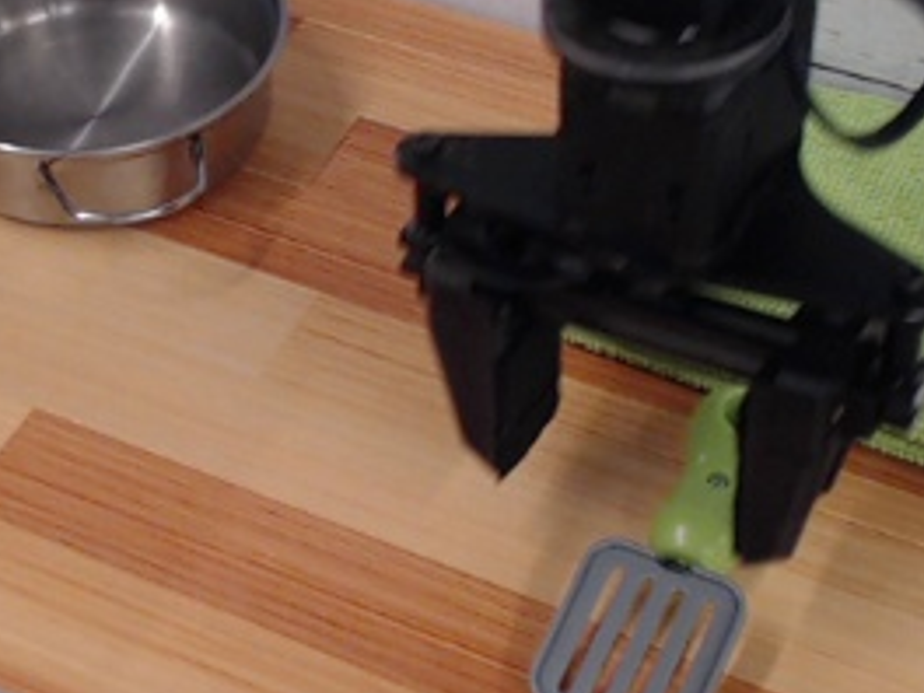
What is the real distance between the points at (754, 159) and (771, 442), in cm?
5.0
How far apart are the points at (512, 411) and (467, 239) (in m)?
0.040
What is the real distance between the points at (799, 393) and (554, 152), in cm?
6.5
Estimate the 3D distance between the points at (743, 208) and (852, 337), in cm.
2.9
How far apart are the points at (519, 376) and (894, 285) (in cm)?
8.3
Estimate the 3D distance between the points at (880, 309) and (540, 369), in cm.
8.7
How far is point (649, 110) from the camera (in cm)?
34.7
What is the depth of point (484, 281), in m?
0.393
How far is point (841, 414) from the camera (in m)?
0.368
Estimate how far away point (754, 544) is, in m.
0.395
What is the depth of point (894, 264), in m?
0.360
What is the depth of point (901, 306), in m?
0.352
